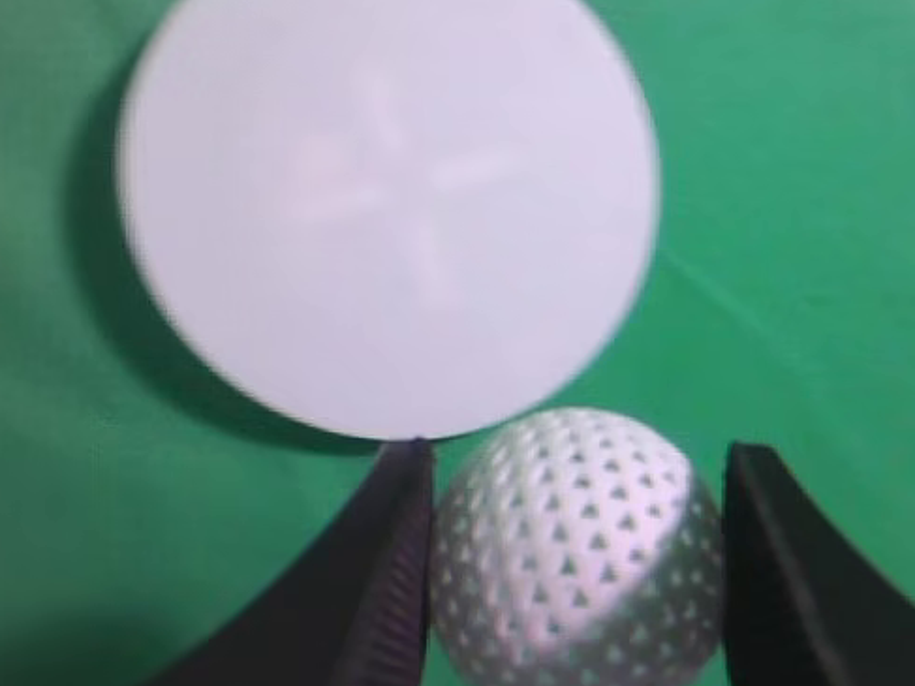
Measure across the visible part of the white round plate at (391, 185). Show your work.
Physical span ≈ 12.3 cm
Edges: (119, 177), (658, 177)
Apparent span = 658 - 119 = 539 px
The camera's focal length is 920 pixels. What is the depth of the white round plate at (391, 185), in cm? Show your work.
Distance = focal length * physical span / apparent span = 920 * 12.3 / 539 = 21.0 cm
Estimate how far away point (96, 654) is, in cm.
23.0
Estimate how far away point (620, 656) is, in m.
0.101
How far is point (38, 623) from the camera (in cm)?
22.9
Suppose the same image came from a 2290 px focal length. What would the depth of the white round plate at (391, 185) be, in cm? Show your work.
Distance = focal length * physical span / apparent span = 2290 * 12.3 / 539 = 52.3 cm
